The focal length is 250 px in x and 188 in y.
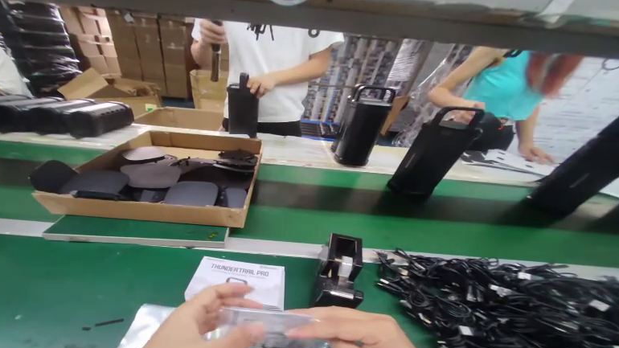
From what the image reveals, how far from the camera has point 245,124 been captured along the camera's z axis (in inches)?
35.46

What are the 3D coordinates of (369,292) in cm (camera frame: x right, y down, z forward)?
(9.2, 23.6, 36.0)

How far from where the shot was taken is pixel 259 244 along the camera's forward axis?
429 millimetres

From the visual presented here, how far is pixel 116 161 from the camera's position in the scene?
0.53 meters

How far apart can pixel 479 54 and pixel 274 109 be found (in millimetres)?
690

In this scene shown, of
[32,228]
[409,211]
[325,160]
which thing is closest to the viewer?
[32,228]

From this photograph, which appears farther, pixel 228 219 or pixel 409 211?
pixel 409 211

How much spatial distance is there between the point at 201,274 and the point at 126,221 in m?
0.20

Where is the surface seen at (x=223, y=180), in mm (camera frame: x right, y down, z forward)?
(-168, 16, 480)

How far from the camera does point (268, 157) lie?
2.722 feet

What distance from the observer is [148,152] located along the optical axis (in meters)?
0.62

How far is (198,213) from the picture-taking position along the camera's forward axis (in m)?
0.38

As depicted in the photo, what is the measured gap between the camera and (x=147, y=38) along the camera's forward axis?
3.64 meters

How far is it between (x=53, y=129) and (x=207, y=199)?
76.0 centimetres

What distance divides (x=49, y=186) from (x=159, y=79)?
4.74 m

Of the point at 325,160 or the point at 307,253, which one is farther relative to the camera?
the point at 325,160

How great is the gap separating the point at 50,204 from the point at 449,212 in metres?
0.96

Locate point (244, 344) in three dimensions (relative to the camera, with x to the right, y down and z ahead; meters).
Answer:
(-0.045, 0.159, 0.148)

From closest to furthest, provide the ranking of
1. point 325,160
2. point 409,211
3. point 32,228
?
point 32,228
point 409,211
point 325,160

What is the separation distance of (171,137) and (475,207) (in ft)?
3.04

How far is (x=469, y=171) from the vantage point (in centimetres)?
98.4

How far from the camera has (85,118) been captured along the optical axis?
737mm
